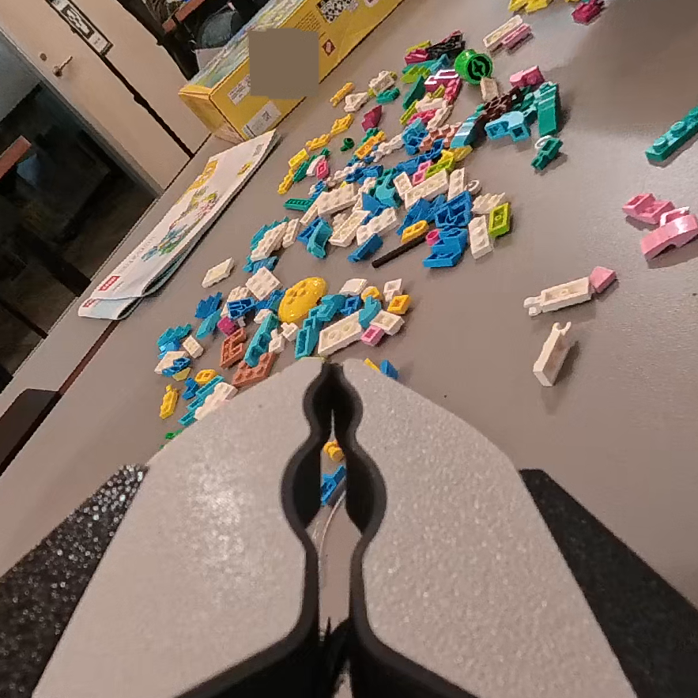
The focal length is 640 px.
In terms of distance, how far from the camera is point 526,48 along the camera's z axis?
389 millimetres

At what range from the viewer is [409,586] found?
7.4 cm

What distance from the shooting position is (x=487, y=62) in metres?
0.384

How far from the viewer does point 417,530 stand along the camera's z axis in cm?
8.3

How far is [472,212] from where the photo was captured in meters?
0.299

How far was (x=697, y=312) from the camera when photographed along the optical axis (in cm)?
18.8

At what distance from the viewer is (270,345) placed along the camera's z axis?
0.326 metres

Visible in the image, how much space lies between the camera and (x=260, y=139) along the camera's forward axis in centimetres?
61.0
